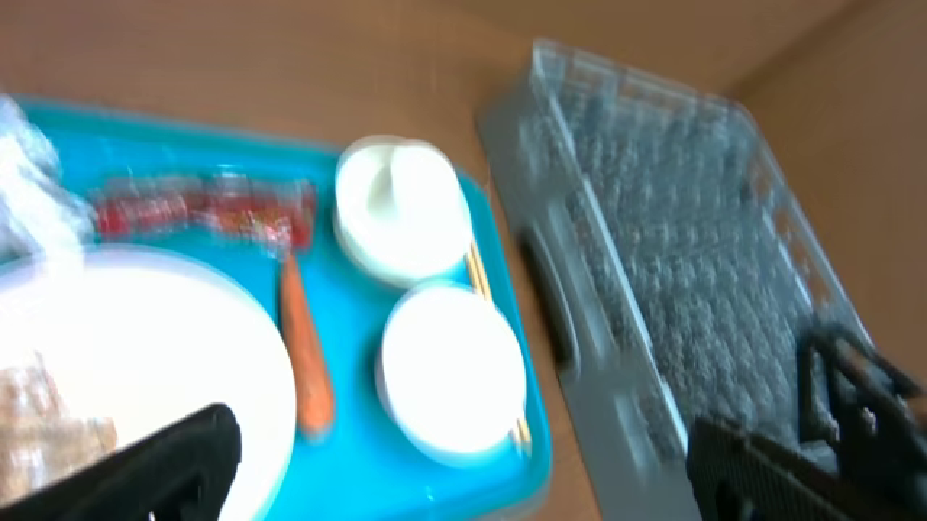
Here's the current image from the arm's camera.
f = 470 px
Give the horizontal offset in the image from the fingertips to the carrot. No need to be exact.
=> 113 mm left, roughly.
What is the projected distance from the fingertips to the carrot along the approach direction? No need to be exact.
=> About 196 mm, forward only.
